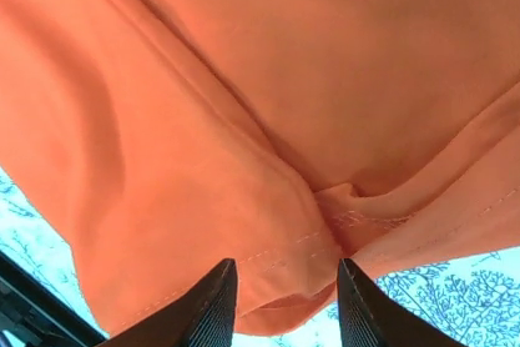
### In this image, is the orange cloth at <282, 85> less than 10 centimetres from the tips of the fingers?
Yes

